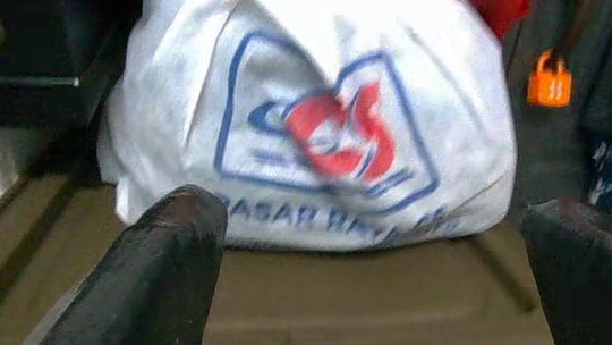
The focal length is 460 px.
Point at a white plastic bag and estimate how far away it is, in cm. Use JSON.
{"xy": [307, 104], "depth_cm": 28.6}
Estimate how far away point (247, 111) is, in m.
0.29
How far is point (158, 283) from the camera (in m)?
0.07
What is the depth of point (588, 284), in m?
0.08
